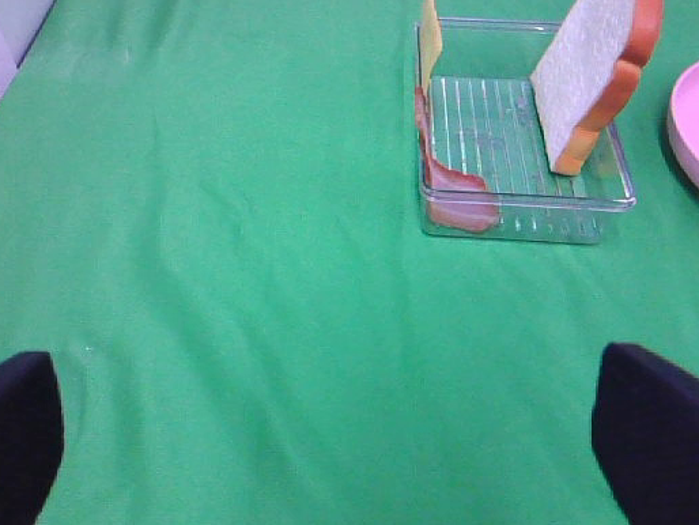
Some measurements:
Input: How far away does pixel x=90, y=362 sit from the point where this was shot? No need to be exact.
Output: It's 40 cm away.
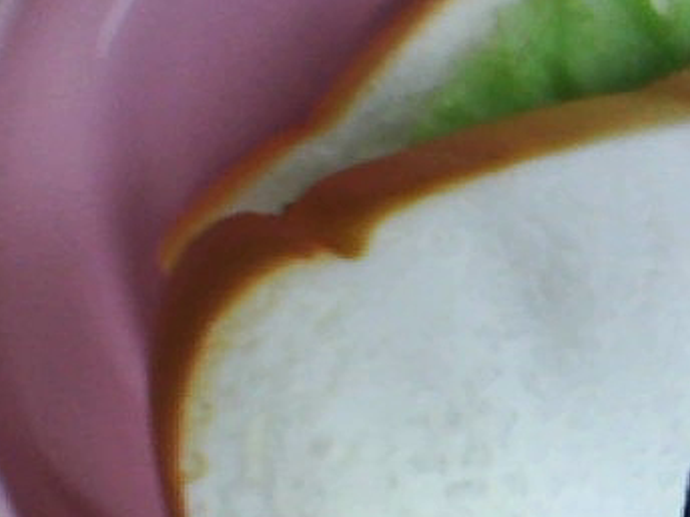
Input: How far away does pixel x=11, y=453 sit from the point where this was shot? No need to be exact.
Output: It's 17 cm away.
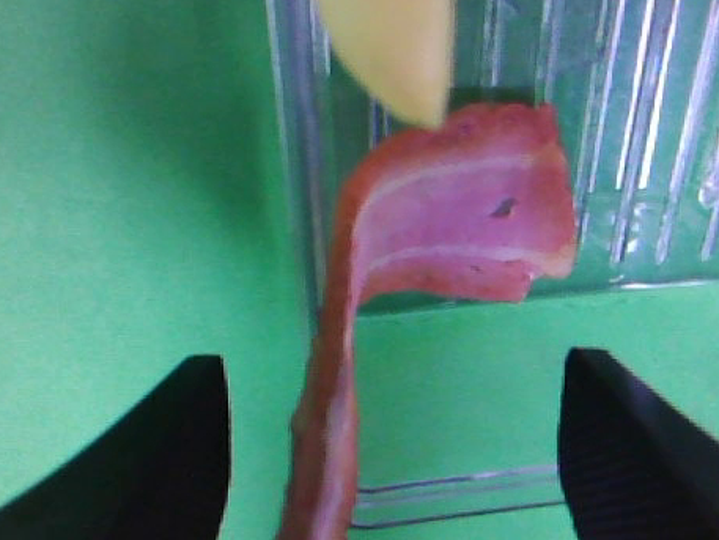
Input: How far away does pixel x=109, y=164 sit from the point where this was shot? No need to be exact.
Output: It's 15 cm away.
